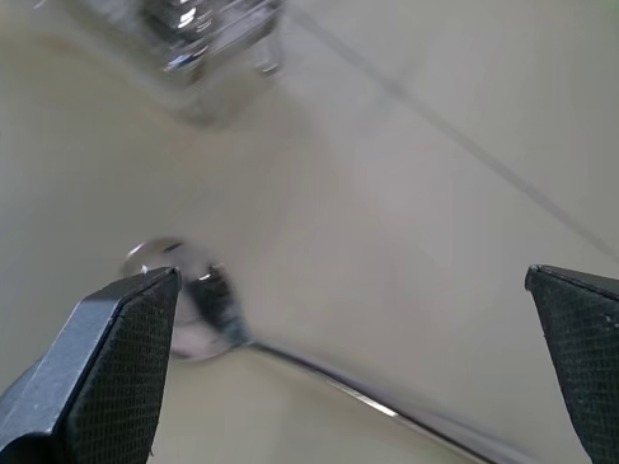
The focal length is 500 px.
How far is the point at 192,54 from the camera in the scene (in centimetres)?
22.9

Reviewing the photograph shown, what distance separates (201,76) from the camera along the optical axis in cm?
23.2

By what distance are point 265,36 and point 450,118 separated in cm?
12.3

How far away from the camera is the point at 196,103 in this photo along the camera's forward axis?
24.7 cm

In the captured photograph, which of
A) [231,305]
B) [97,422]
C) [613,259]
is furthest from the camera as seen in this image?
[613,259]

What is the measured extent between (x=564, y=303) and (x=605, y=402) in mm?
20

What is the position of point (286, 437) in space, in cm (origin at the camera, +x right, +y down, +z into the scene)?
(-0.8, 7.1, 16.8)

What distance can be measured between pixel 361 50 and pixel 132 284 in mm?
274

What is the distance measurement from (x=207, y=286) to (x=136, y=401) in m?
0.120

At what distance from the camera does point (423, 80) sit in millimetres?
326

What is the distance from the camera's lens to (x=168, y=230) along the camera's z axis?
0.202 m

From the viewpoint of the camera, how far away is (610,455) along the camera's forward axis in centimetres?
7.7

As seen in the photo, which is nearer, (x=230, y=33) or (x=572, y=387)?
(x=572, y=387)

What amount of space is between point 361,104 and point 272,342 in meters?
0.161

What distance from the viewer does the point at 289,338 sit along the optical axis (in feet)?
0.629

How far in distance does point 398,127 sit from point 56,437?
26.4cm

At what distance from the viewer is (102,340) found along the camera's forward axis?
67 millimetres

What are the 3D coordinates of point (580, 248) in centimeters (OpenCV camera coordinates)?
(14.9, 0.9, 28.4)

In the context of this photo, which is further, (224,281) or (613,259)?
(613,259)

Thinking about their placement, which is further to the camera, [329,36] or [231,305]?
[329,36]

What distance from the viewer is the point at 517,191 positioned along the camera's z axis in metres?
0.296

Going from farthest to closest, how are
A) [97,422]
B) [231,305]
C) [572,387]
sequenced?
[231,305], [572,387], [97,422]

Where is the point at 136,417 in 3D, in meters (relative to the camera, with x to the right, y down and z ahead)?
(-0.026, 0.028, 0.073)
